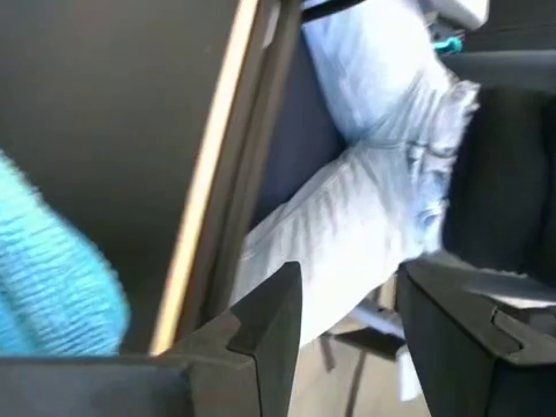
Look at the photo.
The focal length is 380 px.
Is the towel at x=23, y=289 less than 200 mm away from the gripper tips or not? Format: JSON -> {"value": true}
